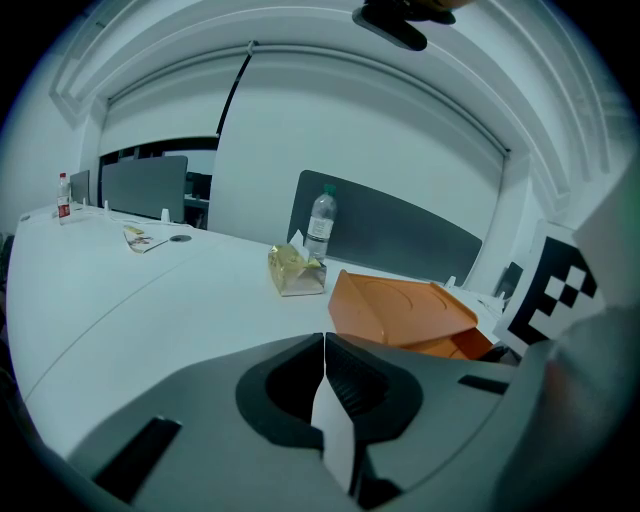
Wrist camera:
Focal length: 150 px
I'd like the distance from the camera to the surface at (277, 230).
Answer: Somewhere near 75.3 cm.
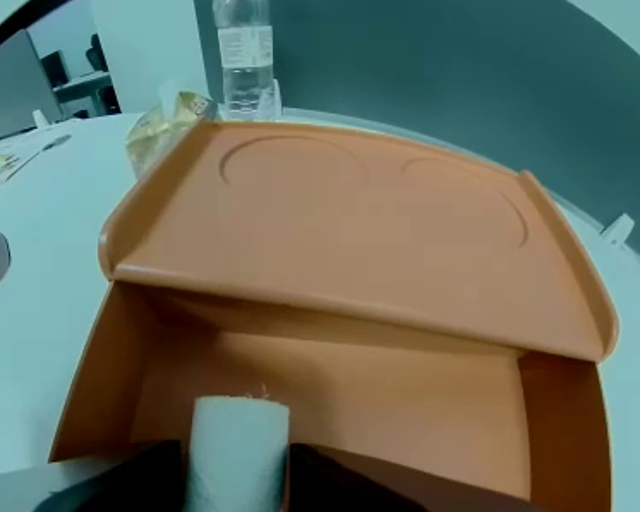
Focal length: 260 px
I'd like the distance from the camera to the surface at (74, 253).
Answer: Somewhere near 17.3 cm.
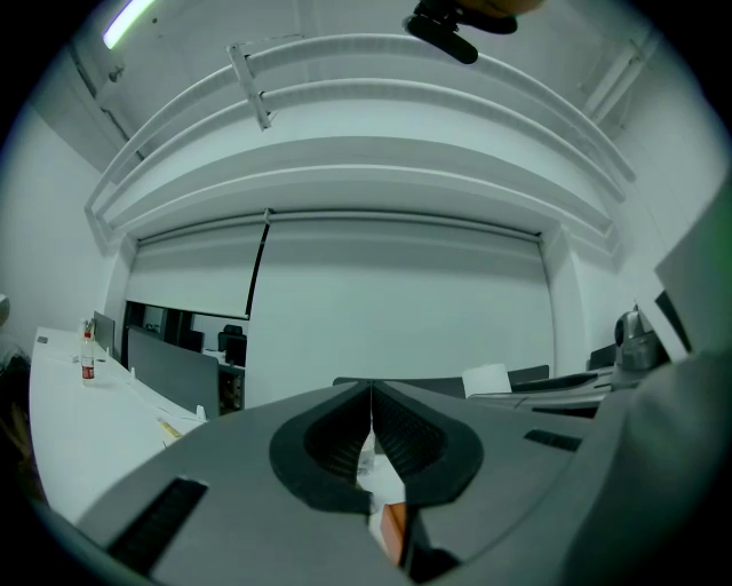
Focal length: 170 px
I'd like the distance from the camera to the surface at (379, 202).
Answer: Somewhere near 86.0 cm.
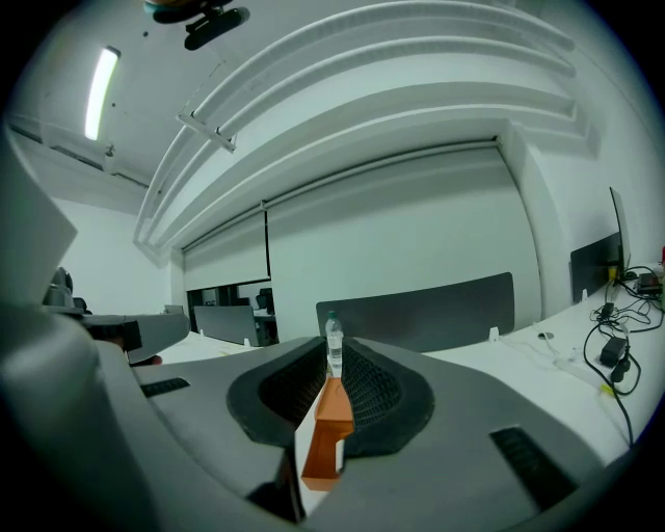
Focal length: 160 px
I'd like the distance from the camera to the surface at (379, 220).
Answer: Somewhere near 88.9 cm.
